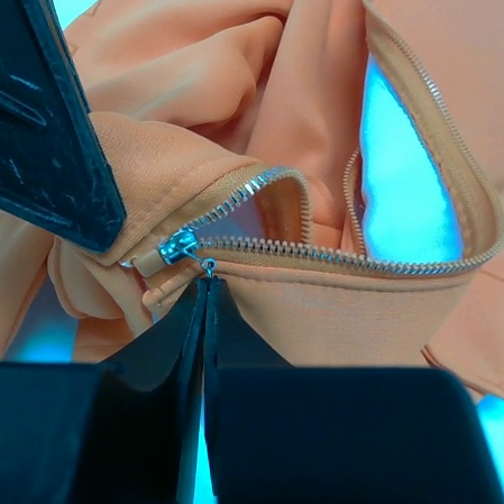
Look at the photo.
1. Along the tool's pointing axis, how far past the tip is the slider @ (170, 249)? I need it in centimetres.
0.7 centimetres
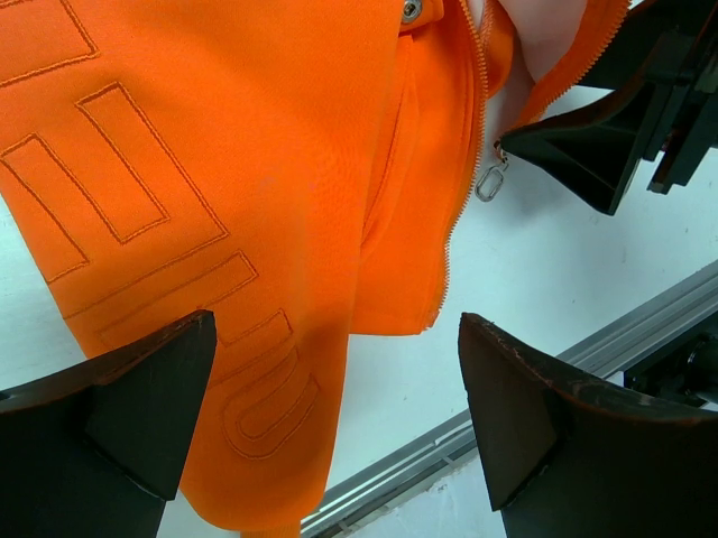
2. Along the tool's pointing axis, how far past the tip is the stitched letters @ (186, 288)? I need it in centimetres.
3.2 centimetres
